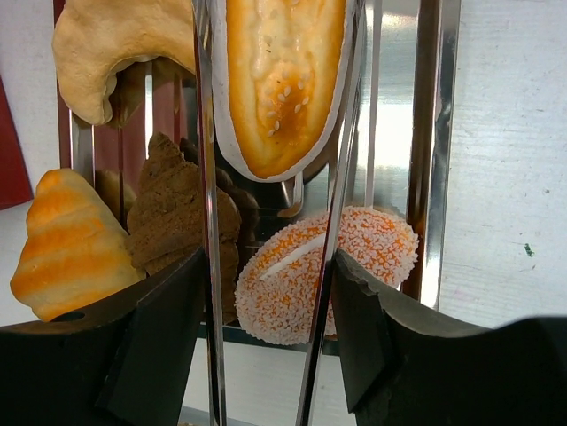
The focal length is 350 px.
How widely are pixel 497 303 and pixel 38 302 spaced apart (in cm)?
27.3

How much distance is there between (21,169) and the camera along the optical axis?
26.2 centimetres

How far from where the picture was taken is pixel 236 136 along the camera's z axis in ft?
0.539

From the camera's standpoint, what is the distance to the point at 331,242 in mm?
178

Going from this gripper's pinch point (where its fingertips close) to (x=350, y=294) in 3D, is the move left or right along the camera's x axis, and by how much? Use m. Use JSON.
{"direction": "right", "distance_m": 0.027}

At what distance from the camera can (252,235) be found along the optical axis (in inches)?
9.18

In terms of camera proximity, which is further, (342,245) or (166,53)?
(166,53)

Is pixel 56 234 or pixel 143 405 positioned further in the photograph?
pixel 56 234

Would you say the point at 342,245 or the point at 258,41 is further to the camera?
the point at 342,245

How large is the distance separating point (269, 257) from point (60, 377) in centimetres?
13.4

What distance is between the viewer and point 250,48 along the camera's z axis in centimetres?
15.3

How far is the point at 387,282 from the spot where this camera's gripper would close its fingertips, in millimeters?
68

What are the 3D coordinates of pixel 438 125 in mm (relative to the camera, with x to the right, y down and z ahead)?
(89, -53, 198)

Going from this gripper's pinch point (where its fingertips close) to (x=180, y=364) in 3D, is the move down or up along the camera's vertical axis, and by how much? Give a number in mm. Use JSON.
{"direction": "down", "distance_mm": 30}

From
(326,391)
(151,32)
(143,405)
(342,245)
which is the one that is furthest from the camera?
(326,391)

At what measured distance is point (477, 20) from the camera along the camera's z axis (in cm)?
19.3

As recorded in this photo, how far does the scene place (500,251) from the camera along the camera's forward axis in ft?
0.661

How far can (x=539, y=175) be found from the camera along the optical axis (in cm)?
19.3

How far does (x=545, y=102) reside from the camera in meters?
0.189

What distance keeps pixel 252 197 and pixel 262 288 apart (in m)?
0.068

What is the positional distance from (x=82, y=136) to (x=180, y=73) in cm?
8.8

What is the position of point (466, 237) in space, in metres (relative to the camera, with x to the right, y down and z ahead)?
(0.108, 0.011, 0.205)

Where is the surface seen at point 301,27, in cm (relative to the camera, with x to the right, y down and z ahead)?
(0.8, -8.7, 15.8)

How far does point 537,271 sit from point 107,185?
0.287m

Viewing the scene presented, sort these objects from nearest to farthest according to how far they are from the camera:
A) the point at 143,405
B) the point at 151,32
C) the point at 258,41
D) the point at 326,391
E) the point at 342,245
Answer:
the point at 143,405 → the point at 258,41 → the point at 342,245 → the point at 151,32 → the point at 326,391

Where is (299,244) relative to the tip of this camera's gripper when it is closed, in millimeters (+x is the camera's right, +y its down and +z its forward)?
(14, -3, 32)

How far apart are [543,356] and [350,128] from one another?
0.625ft
